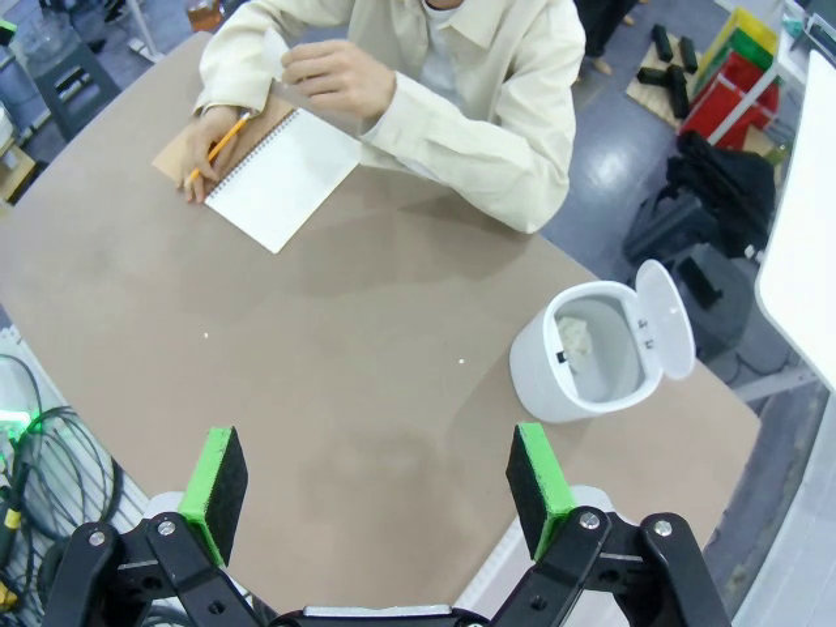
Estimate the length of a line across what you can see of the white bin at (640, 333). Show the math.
Physical span ≈ 13.3 cm
Edges: (578, 286), (621, 409)
Apparent span = √((621 - 578)² + (409 - 286)²) = 130 px
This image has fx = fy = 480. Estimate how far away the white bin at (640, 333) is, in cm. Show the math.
Depth = focal length × physical span / apparent span = 480 × 13.3 / 130 = 49.1 cm
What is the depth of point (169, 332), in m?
0.560
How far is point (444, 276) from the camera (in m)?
0.610
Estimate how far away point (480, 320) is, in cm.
59.7
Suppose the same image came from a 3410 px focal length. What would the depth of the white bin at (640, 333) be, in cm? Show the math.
Depth = focal length × physical span / apparent span = 3410 × 13.3 / 130 = 348.9 cm
